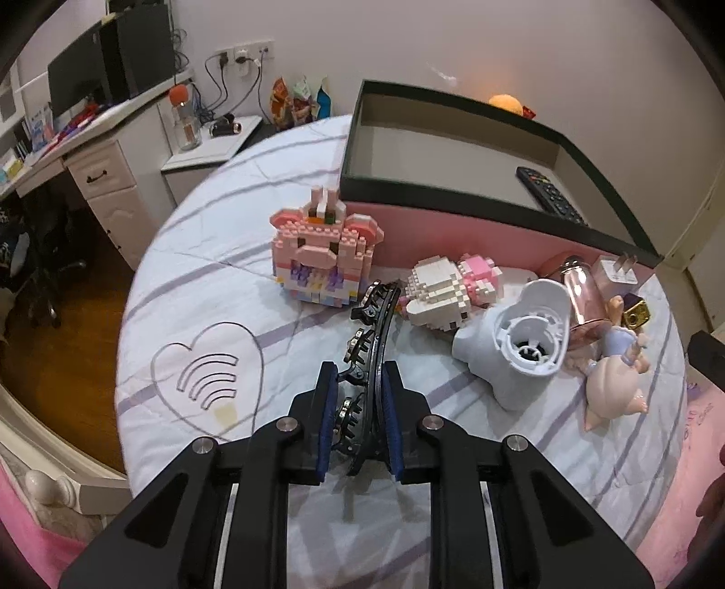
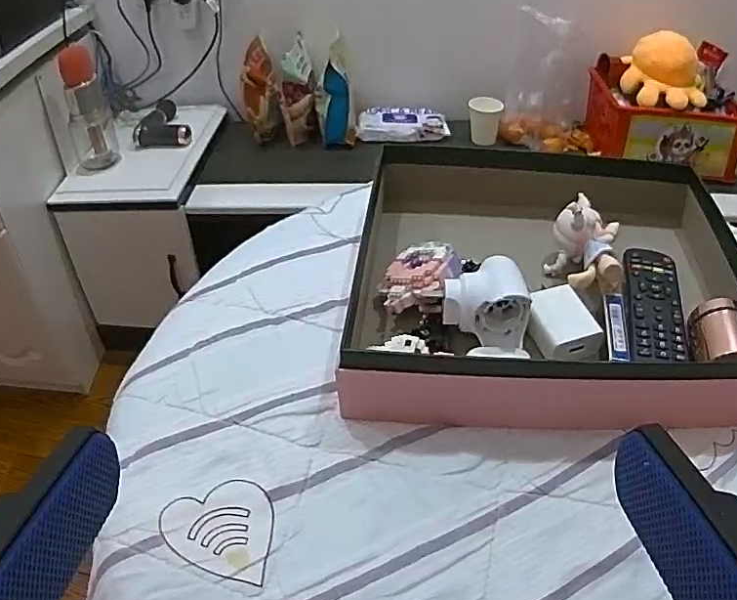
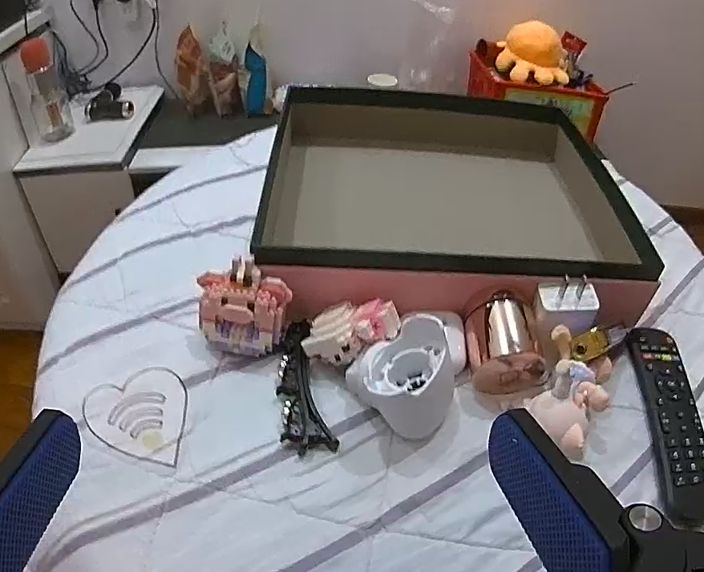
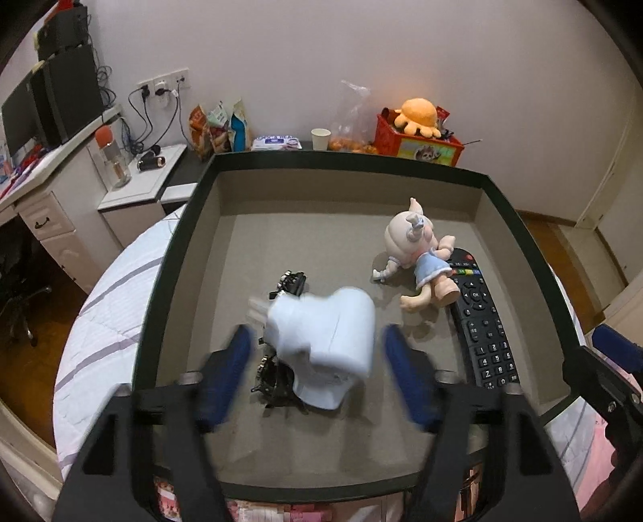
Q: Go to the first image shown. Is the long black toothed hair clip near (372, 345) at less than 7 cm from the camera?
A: no
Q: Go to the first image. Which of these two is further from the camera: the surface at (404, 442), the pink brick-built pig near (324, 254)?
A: the pink brick-built pig near (324, 254)
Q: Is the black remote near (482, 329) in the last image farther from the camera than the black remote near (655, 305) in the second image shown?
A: no
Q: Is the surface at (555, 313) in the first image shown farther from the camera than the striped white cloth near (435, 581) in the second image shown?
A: no
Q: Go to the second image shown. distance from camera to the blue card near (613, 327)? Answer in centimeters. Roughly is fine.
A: 38 cm
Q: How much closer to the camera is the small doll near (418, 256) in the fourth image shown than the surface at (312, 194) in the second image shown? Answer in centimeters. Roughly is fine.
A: 95 cm
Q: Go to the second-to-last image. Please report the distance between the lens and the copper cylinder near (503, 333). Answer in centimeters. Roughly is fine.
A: 28 cm
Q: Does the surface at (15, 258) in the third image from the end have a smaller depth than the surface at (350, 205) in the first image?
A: no
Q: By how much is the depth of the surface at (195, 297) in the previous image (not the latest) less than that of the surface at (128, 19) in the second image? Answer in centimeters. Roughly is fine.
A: 86 cm
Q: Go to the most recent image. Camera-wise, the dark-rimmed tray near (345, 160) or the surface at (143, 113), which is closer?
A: the dark-rimmed tray near (345, 160)
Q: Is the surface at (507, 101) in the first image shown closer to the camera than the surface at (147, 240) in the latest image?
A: no
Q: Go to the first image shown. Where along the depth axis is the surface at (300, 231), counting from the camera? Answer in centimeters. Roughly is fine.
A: 13 cm
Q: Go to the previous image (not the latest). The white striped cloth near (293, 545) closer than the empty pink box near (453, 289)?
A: yes
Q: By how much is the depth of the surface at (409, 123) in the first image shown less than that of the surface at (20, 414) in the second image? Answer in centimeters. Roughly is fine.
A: 93 cm
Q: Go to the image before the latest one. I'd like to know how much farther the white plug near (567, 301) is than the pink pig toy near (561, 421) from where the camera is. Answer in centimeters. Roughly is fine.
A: 5 cm
